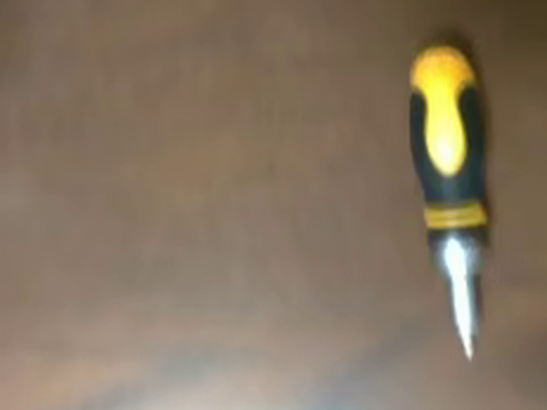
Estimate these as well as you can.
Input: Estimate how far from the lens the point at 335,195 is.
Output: approx. 322mm
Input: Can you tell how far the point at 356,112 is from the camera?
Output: approx. 323mm
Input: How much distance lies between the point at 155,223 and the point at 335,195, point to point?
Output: approx. 76mm
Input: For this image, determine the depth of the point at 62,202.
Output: approx. 340mm
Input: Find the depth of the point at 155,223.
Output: approx. 333mm
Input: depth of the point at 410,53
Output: approx. 321mm
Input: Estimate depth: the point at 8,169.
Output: approx. 345mm
